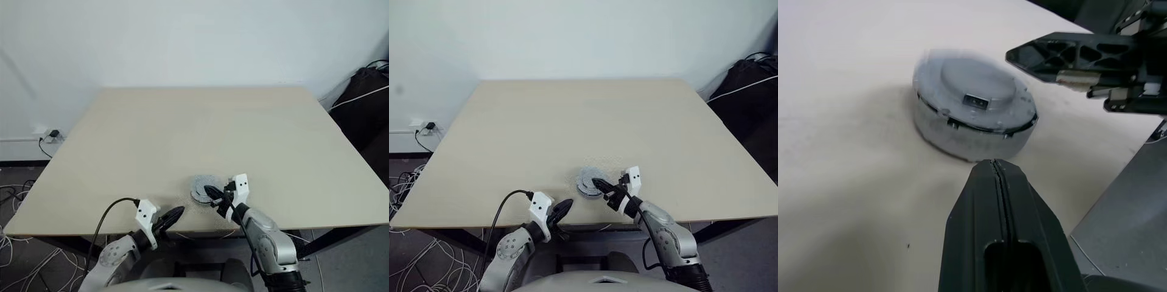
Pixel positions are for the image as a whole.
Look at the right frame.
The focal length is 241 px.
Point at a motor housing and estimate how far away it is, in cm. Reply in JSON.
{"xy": [966, 137], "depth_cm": 14.7}
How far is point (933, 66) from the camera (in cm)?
17.1
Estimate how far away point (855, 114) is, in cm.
16.6
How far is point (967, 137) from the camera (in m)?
0.15
